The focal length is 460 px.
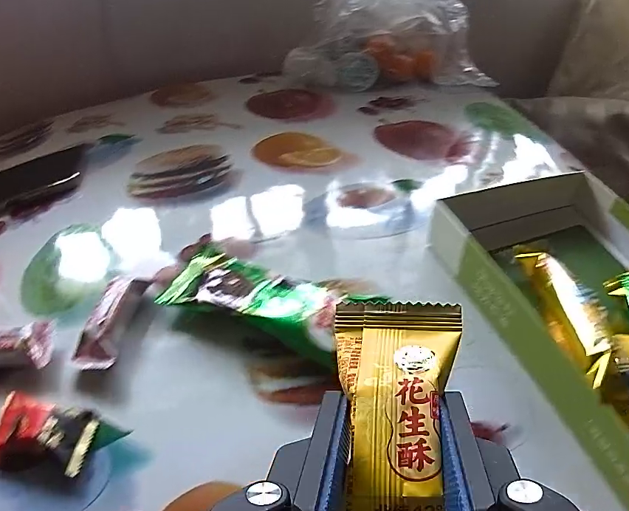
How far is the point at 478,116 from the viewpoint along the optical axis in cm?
45.2

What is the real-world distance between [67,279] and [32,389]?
0.087m

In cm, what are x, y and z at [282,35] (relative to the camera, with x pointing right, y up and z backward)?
(-5.1, 29.3, -55.6)

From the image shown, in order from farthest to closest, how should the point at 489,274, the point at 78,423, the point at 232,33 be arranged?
the point at 232,33, the point at 489,274, the point at 78,423

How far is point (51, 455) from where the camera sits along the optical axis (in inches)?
7.11

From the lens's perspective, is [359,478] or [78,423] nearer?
[359,478]

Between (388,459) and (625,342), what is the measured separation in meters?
0.187

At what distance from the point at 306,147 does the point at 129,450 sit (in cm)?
29.0

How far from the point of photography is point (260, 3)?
52.4cm

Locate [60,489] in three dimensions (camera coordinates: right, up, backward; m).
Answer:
(-0.131, -0.109, -0.177)

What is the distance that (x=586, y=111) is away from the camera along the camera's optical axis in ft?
1.874

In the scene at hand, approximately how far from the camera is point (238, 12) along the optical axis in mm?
525

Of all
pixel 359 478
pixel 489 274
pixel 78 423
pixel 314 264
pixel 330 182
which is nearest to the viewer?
pixel 359 478

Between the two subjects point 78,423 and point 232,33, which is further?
point 232,33

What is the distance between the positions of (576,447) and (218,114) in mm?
439

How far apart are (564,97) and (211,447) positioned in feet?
2.296

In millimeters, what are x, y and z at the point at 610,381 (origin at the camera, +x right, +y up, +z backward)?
(136, -57, -172)

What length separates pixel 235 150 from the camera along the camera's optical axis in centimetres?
40.0

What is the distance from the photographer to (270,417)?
0.210m

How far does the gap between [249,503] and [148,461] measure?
5.74 inches

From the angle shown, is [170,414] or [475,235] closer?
[170,414]

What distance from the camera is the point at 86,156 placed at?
1.354 ft

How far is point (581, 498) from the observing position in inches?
6.49
